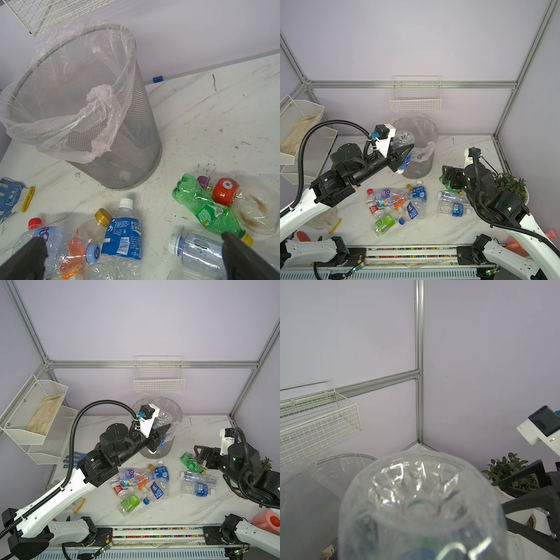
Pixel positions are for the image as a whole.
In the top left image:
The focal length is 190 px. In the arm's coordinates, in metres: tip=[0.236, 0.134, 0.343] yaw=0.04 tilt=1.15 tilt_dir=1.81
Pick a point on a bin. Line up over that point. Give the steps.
Bin: at (127, 150)
Going straight down, the gripper lands at: (201, 272)
Error right in the picture ≈ -0.078 m
Error up in the picture ≈ 0.179 m
Picture right, in the arm's axes = (cos(yaw), sin(yaw)) = (cos(0.04), sin(0.04)) = (0.999, 0.040)
Picture up, in the arm's axes = (-sin(yaw), cos(yaw)) = (-0.040, 0.999)
Move = error right × picture right + error up × picture up = -0.078 × (0.999, 0.040) + 0.179 × (-0.040, 0.999) = (-0.085, 0.176) m
New position = tip + move = (0.236, 0.134) + (-0.085, 0.176) = (0.151, 0.310) m
Length of the move = √((-0.085)² + 0.176²) = 0.195 m
Lined up before the move (within 0.02 m)? 0.195 ≥ 0.02, so no
